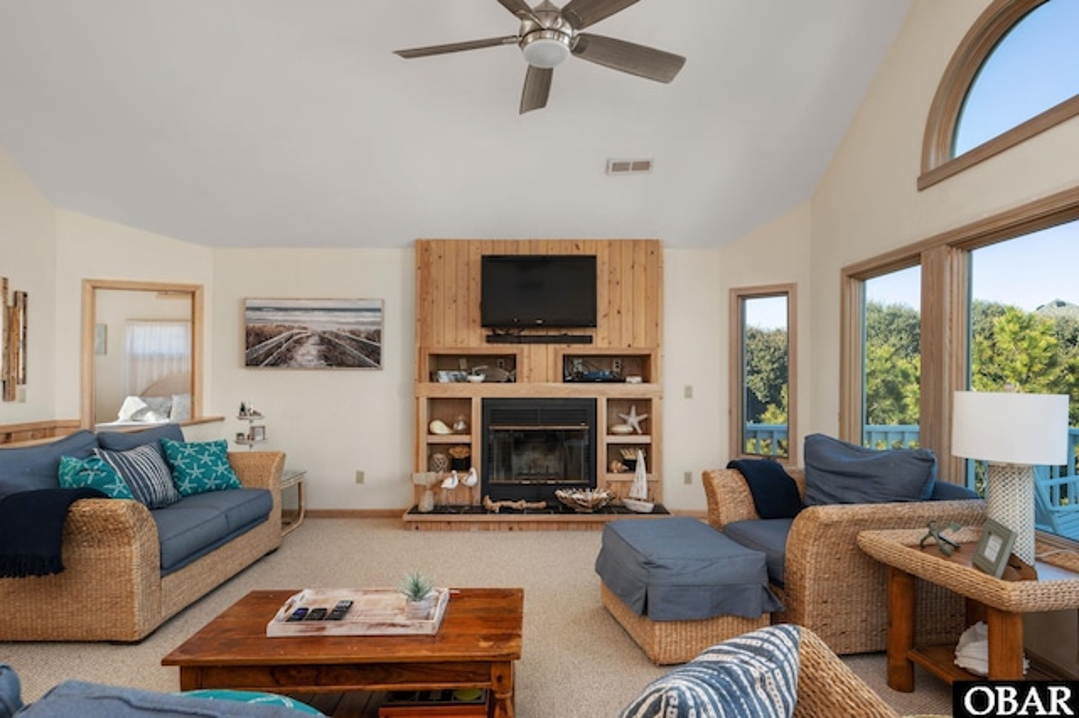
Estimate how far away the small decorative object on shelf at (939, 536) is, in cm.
223.4
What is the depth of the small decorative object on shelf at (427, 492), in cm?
473.4
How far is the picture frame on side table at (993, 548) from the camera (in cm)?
196.5
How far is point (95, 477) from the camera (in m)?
2.992
